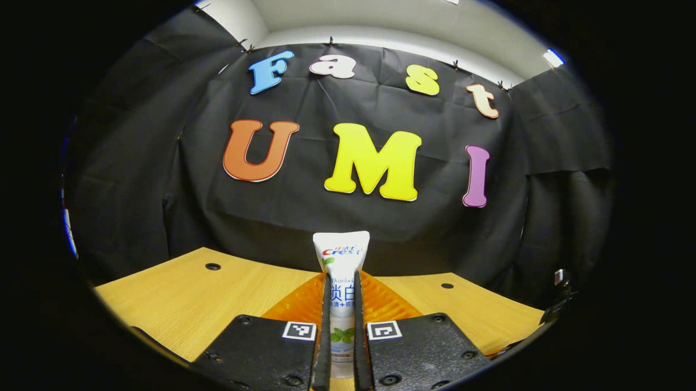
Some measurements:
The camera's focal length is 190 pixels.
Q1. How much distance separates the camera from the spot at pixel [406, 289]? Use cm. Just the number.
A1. 49

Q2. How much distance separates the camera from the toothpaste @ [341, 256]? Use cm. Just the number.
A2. 14

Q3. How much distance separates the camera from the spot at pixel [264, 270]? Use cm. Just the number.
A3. 50

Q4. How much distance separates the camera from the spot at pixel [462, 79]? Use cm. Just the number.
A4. 70

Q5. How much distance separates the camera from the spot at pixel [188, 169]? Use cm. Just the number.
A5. 53

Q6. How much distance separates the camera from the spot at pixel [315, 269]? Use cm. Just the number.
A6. 64

